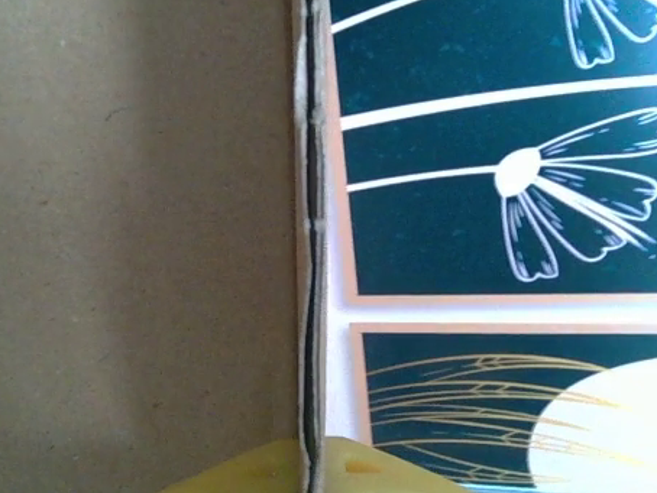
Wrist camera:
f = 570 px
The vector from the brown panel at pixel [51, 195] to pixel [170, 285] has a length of 3.0 cm.
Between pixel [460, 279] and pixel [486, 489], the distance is 27.8 cm.
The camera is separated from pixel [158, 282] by 11.3 cm.
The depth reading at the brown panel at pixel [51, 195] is 11.3 cm.
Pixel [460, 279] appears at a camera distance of 51.2 cm.
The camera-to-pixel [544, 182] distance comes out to 45.9 cm.
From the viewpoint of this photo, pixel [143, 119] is 10.9 cm away.
